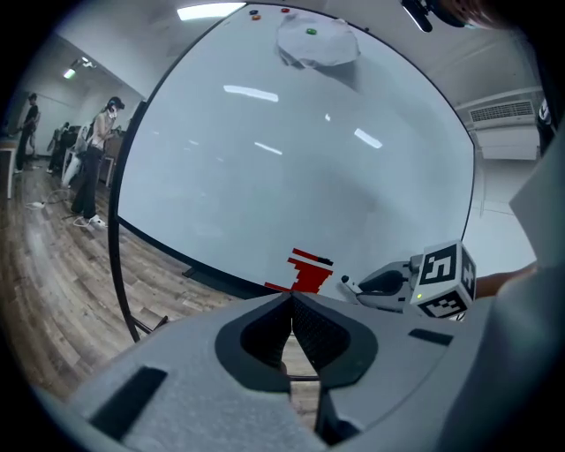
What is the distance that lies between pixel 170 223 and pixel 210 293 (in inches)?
44.58

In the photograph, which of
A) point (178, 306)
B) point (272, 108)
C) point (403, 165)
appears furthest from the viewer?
point (178, 306)

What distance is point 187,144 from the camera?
208mm

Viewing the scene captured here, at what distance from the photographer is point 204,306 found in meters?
0.903

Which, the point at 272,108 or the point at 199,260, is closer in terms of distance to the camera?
the point at 272,108

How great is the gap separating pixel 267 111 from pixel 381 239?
1.201 feet

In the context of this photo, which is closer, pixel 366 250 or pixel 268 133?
pixel 268 133

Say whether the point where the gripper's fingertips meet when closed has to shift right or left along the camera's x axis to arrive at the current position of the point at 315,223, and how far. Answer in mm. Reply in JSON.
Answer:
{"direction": "right", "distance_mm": 48}

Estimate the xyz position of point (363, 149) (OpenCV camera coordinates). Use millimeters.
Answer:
(159, -159, 233)

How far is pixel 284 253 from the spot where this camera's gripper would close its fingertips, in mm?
153

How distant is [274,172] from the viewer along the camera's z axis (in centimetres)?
23.2

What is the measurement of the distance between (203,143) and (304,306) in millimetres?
305

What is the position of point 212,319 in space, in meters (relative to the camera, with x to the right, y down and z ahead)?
(-0.042, 0.053, 0.061)

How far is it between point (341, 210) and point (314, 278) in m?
0.155

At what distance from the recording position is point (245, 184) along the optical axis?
0.233 m

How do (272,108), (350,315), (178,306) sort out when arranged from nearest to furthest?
(350,315), (272,108), (178,306)

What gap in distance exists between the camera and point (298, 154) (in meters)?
0.229

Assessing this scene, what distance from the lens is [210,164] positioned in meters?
0.220

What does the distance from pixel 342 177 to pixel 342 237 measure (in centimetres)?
12.1

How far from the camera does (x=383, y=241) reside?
27.5 centimetres

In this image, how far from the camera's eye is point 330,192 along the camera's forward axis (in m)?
0.246

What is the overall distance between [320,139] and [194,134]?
249mm

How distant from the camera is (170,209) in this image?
0.229m

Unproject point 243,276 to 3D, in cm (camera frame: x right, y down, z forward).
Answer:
(-9.2, 10.8, 26.6)

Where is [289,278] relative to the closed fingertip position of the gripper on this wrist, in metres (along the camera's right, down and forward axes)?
(-0.002, 0.059, 0.164)

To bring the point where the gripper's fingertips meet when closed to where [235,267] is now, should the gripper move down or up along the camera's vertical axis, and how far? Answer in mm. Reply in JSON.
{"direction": "down", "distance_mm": 32}

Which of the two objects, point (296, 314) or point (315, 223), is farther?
point (315, 223)
